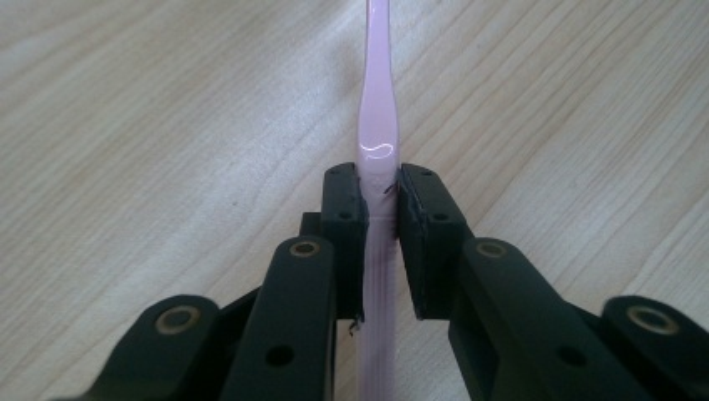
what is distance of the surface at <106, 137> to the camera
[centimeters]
14.0 cm
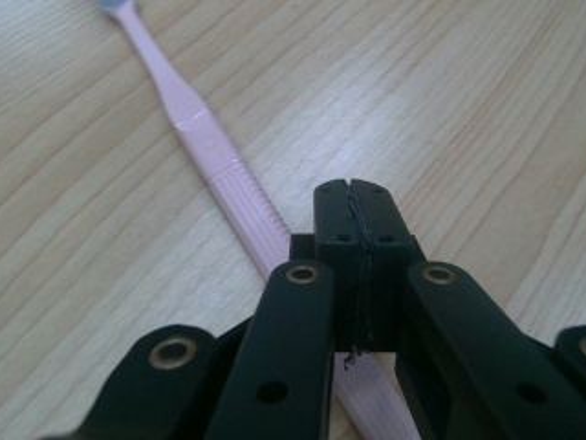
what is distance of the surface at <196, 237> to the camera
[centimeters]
11.6 cm
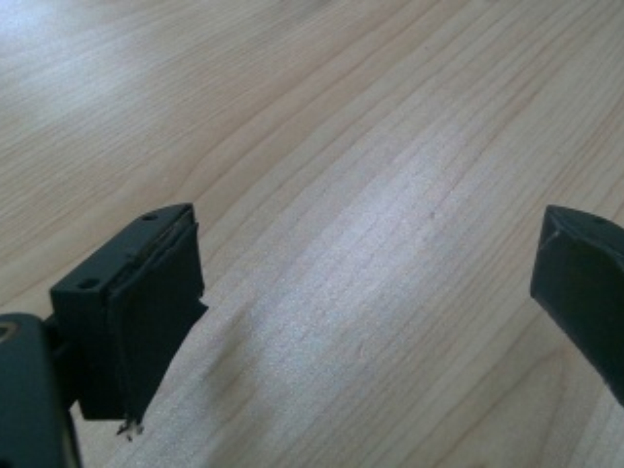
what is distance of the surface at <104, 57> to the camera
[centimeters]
18.3 cm
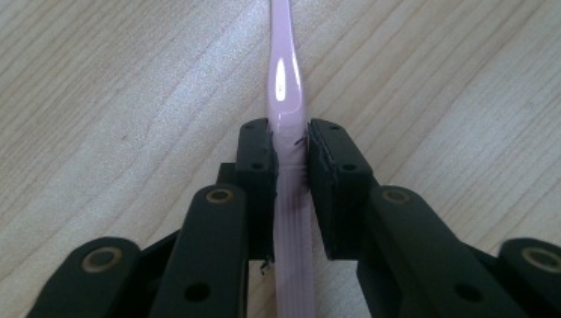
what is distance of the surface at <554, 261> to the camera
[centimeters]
6.1 cm
